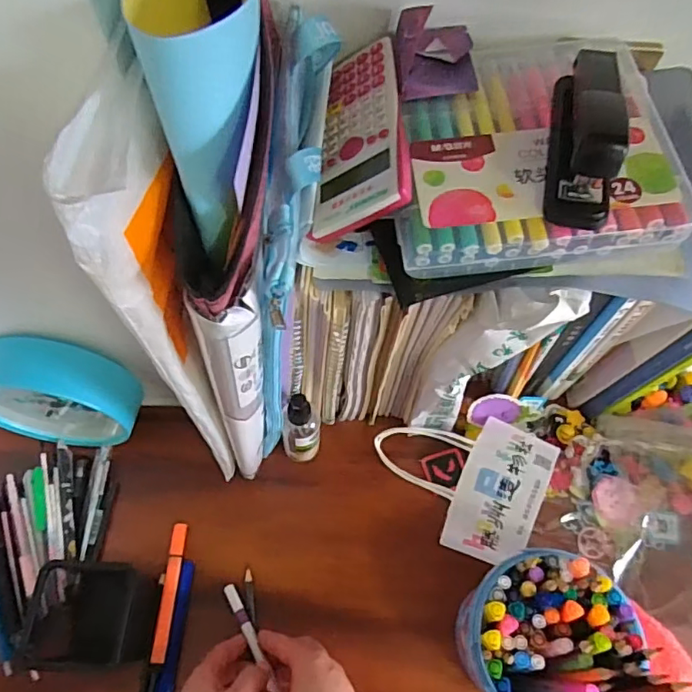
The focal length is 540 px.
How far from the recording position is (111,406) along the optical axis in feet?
1.752

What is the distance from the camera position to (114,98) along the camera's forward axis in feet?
0.796

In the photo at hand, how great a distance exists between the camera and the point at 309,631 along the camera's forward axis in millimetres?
538

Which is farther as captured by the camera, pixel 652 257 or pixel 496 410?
pixel 496 410

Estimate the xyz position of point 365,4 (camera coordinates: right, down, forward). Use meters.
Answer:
(0.015, -0.256, 0.408)

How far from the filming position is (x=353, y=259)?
39.4 cm

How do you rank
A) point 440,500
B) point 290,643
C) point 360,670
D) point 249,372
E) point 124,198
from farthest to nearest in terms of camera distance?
point 440,500 → point 360,670 → point 290,643 → point 249,372 → point 124,198

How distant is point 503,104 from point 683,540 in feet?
1.573

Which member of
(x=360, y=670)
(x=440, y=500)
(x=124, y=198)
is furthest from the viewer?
(x=440, y=500)

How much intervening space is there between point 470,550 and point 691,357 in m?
0.271

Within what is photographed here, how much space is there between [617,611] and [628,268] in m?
0.266

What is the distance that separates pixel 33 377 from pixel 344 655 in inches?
15.56

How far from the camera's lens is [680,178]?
352 mm

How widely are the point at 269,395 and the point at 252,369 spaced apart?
0.089m

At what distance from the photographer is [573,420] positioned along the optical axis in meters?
0.607

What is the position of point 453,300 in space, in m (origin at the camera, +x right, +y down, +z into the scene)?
(0.078, -0.033, 0.398)

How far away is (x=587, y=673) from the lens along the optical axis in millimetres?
401

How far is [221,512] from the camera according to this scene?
58.3cm

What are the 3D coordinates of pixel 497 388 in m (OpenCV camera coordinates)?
(0.170, 0.048, 0.609)

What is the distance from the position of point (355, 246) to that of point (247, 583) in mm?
357

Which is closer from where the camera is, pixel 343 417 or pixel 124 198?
pixel 124 198

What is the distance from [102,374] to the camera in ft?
1.751

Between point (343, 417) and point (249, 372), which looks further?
point (343, 417)
